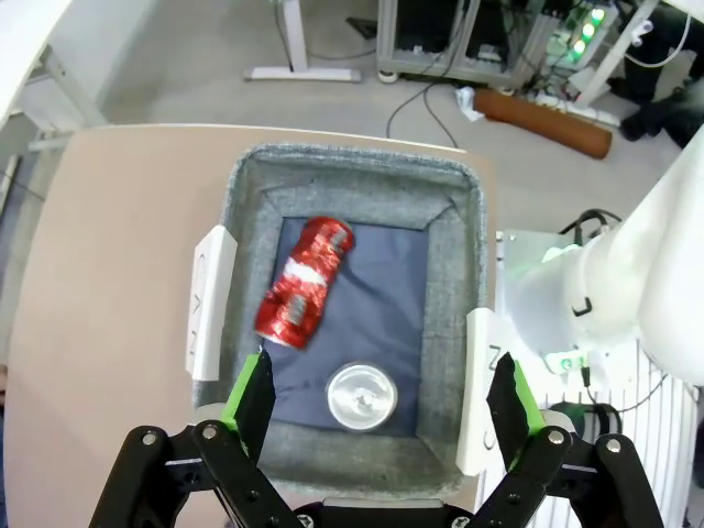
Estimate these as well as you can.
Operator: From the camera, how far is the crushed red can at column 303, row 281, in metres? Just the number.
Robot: 0.379
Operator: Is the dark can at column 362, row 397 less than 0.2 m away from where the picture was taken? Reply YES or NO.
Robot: NO
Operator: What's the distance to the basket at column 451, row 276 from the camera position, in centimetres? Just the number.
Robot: 38.9
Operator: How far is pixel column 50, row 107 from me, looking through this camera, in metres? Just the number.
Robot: 1.272
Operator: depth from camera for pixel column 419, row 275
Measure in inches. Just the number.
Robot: 16.1
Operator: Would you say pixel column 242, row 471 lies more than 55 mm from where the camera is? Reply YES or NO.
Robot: YES
